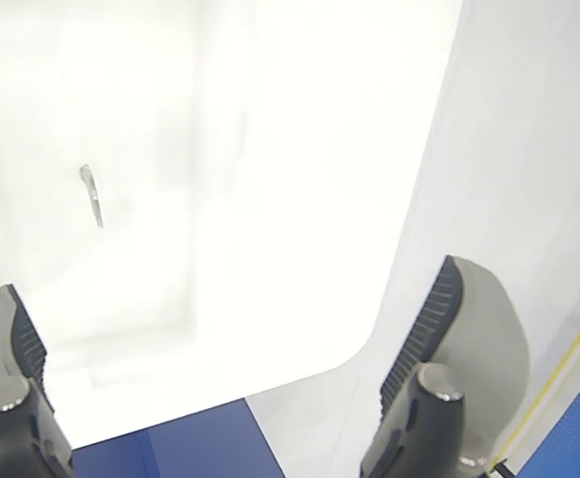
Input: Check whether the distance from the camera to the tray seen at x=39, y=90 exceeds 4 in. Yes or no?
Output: Yes
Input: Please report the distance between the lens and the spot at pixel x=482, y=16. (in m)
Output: 1.257 m
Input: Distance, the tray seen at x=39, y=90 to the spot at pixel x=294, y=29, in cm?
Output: 15.6 cm
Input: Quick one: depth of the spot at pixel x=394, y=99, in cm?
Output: 33.2 cm
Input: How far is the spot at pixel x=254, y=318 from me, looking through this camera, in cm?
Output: 36.6 cm
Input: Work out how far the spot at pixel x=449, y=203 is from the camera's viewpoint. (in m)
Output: 1.592 m
